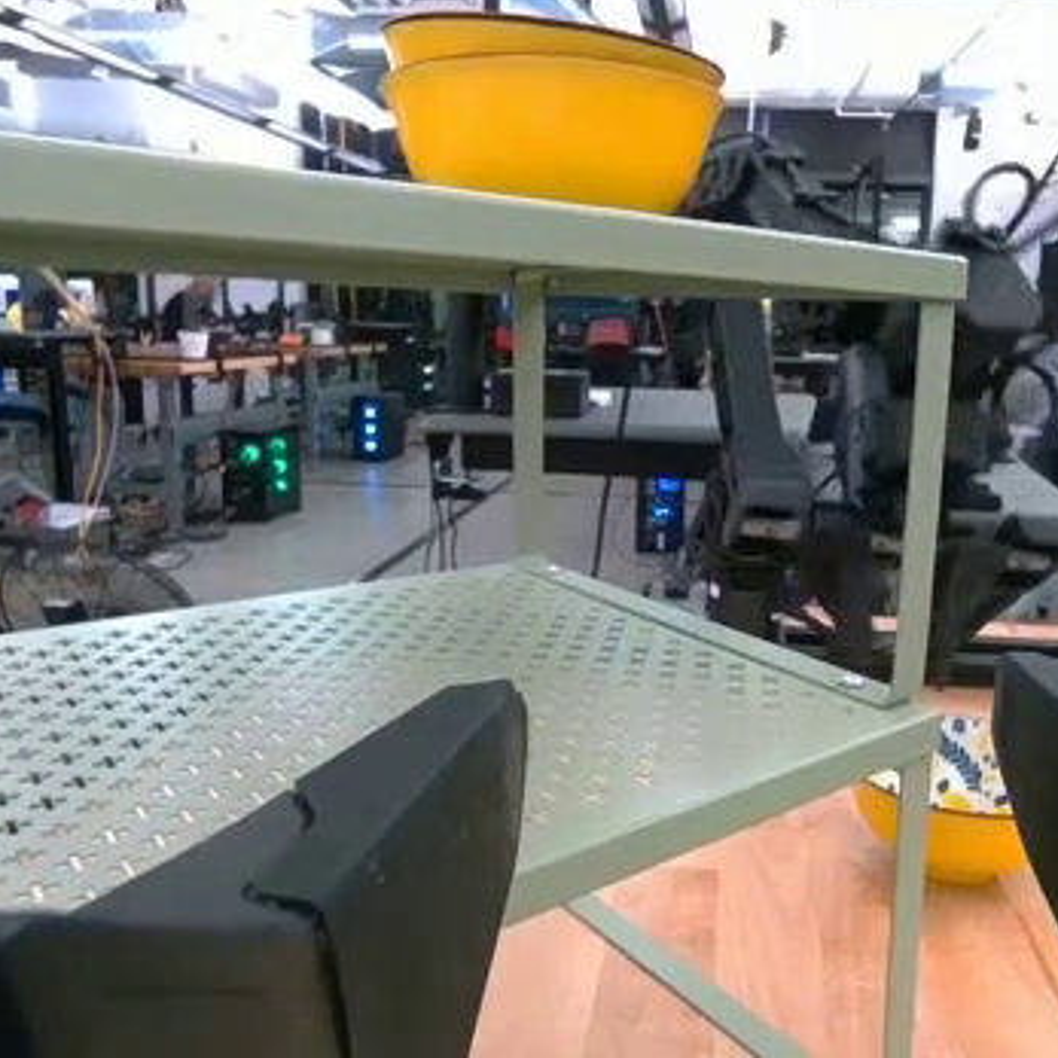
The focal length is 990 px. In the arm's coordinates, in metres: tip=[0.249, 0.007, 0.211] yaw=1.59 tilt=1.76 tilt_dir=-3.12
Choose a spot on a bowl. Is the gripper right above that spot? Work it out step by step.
Bowl: pixel (535, 126)
Where the gripper would land: below the image
Offset right in the image ≈ -0.053 m
Offset up in the image ≈ 0.220 m
Image right, in the arm's axes = (cos(yaw), sin(yaw)) = (cos(1.59), sin(1.59)) = (-0.019, 1.000)
Image up, in the arm's axes = (-sin(yaw), cos(yaw)) = (-1.000, -0.019)
Move = offset right × image right + offset up × image up = -0.053 × (-0.019, 1.000) + 0.220 × (-1.000, -0.019) = (-0.219, -0.057) m
New position = tip + move = (0.249, 0.007) + (-0.219, -0.057) = (0.030, -0.050) m
Length of the move = √((-0.219)² + (-0.057)²) = 0.226 m
Lined up (within 0.02 m)? 0.226 ≥ 0.02, so no
